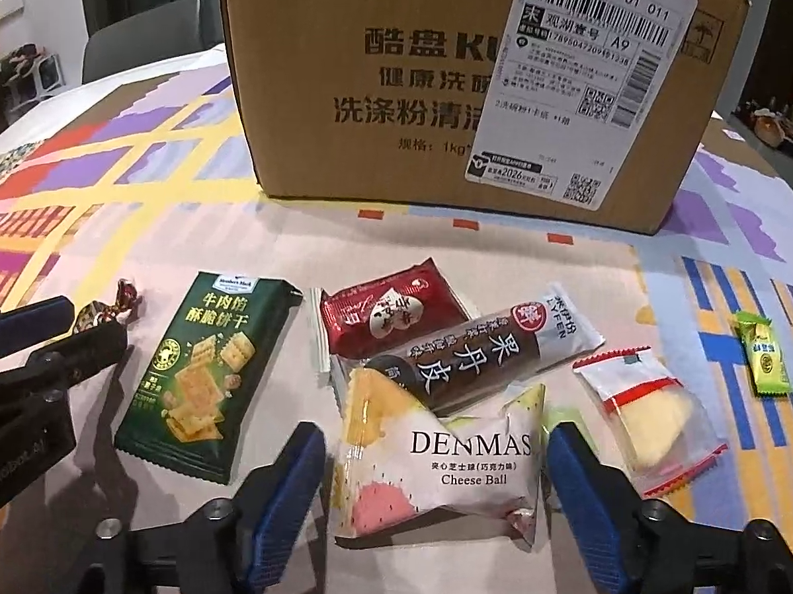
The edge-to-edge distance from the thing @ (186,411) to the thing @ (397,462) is 4 centimetres.
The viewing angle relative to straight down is 42°.
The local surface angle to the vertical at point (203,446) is 72°.
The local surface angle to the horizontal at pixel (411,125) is 87°.
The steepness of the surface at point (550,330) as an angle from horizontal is 33°.
